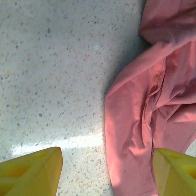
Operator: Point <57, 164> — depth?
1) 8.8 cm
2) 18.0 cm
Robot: 1) 8.8 cm
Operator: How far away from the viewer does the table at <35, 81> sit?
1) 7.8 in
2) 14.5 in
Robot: 1) 7.8 in
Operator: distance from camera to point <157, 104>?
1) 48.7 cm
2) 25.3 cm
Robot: 2) 25.3 cm
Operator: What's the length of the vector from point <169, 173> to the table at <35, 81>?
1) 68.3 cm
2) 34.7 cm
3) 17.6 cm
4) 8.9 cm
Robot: 3) 17.6 cm
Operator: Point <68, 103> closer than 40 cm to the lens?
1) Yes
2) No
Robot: 1) Yes
